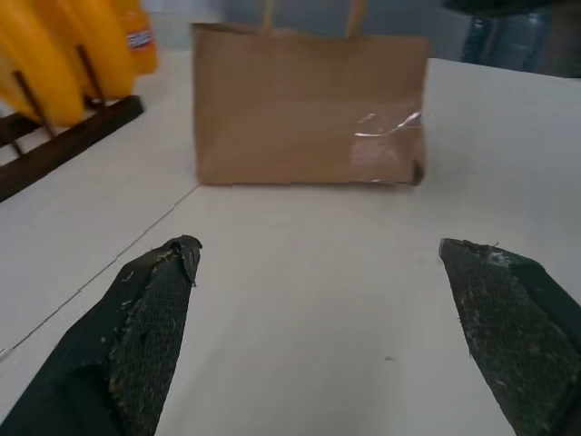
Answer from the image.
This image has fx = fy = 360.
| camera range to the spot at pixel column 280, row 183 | 34.5 cm |
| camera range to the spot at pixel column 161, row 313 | 7.5 cm |
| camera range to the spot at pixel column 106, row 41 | 36.1 cm |
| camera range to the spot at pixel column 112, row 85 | 42.0 cm |
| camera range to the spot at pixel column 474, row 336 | 8.6 cm |
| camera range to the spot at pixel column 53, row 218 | 33.5 cm |
